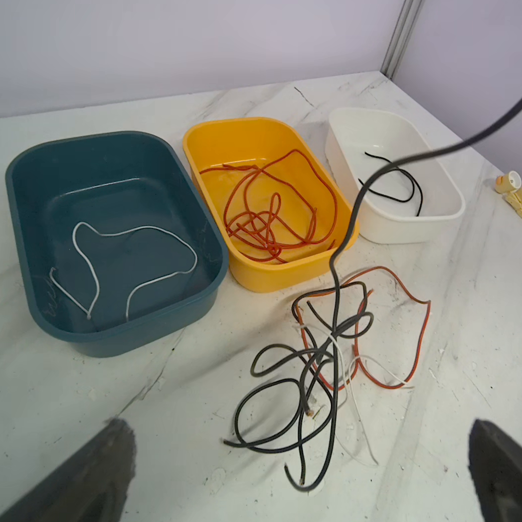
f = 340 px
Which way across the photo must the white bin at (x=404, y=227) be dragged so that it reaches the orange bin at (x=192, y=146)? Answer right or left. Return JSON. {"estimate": "left"}
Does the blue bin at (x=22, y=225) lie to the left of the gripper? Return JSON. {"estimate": true}
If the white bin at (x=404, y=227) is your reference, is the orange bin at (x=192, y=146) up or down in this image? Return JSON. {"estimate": "up"}
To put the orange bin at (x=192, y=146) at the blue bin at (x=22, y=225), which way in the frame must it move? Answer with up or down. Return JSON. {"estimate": "down"}
